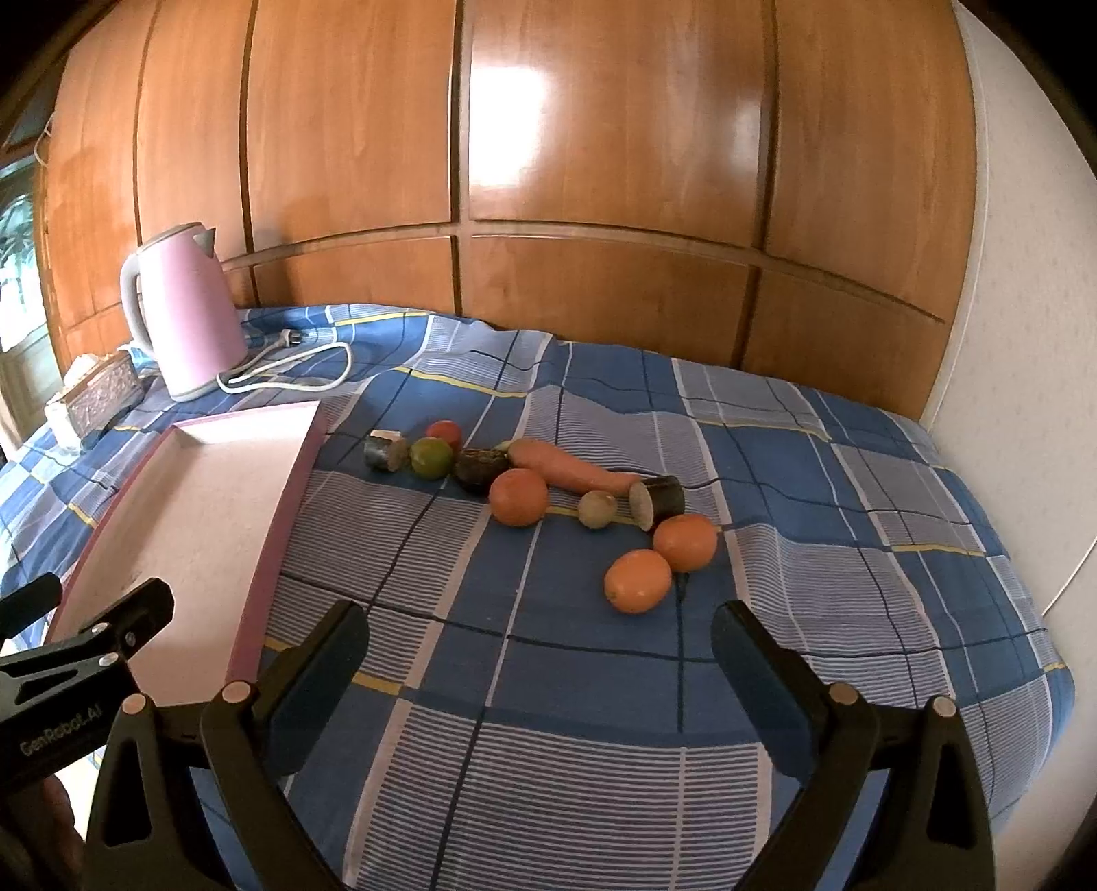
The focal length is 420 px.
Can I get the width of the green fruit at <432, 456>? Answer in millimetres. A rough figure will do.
32 mm wide.
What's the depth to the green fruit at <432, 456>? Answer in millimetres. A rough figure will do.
Around 303 mm.
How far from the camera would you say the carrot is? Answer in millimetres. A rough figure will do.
The depth is 306 mm.
